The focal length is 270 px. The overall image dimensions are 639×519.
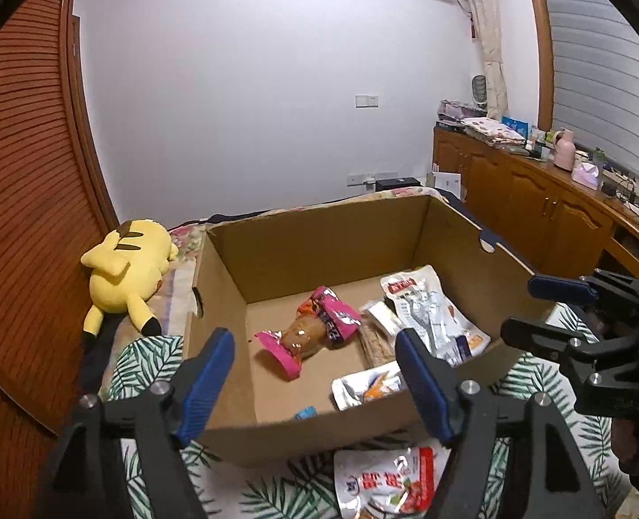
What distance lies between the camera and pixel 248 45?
4.280 feet

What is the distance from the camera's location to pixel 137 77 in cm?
119.3

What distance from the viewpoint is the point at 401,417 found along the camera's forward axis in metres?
0.182

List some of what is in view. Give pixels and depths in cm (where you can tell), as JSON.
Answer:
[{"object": "red-and-white packet", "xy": [390, 481], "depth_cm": 16.9}, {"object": "white pouch", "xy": [425, 308], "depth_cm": 30.9}, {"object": "yellow plush toy", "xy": [128, 268], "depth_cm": 68.5}, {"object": "open cardboard box", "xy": [319, 436], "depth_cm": 15.7}, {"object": "silver pouch", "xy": [363, 385], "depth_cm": 24.8}, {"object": "slatted wooden wardrobe", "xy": [21, 144]}]

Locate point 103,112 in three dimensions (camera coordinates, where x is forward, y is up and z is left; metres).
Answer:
(1.231, 1.025, 1.499)

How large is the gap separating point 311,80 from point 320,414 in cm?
191.6

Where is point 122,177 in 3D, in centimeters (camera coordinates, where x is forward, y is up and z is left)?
(155.6, 60.7, 144.9)

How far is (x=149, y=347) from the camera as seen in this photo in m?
0.309

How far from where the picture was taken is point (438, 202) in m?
0.342

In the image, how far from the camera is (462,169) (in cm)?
172.4

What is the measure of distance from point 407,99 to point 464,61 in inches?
28.35

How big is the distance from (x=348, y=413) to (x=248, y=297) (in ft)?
0.864

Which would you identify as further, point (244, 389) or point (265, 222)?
point (265, 222)

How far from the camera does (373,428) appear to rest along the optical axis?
0.182m

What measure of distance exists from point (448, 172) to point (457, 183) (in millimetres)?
160

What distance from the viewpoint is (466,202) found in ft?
5.858

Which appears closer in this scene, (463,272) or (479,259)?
(479,259)

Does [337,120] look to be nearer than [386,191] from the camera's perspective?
No
